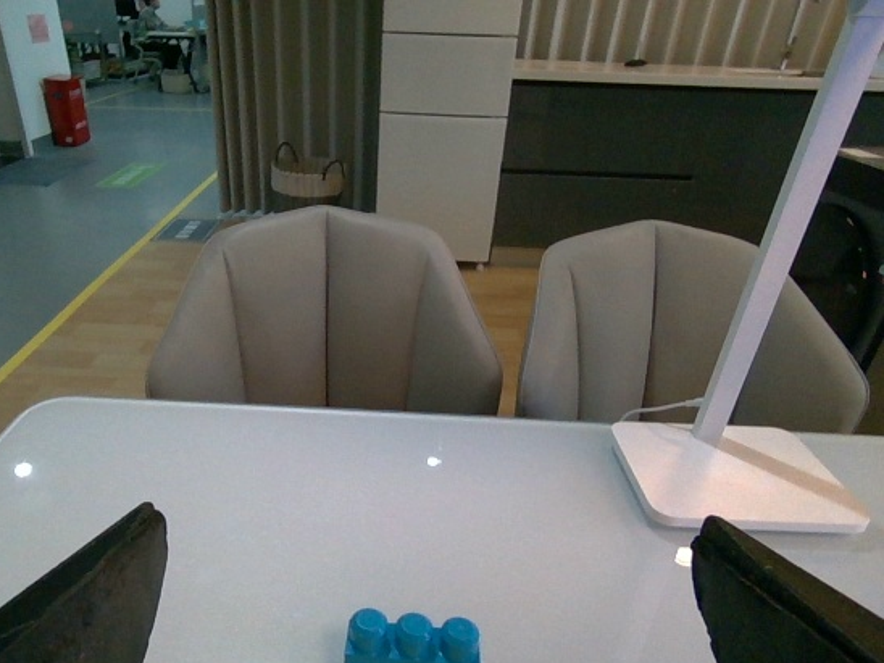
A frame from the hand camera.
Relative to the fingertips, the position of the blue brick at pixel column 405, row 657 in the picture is lower.
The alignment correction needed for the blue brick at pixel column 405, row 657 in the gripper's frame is 1.8 centimeters to the right and 30.9 centimeters down.
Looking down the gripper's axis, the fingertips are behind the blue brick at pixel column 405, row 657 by 21.6 centimeters.
